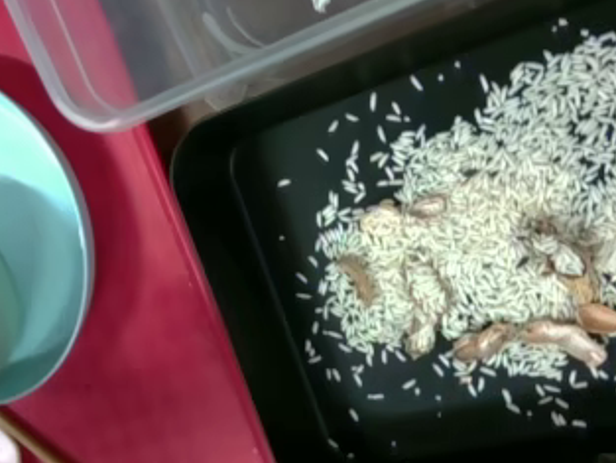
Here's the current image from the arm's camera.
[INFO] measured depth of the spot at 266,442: 28.3 cm
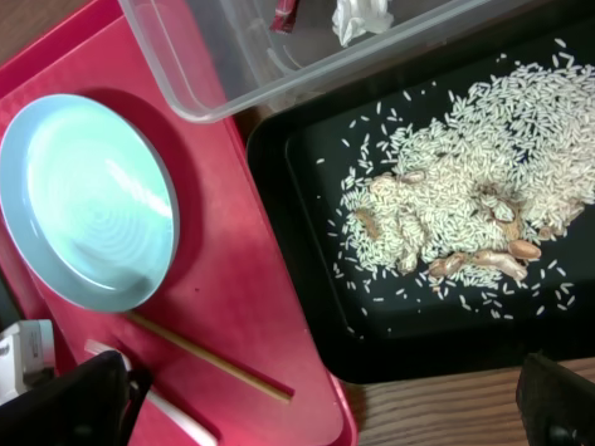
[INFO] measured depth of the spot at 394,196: 26.8 cm
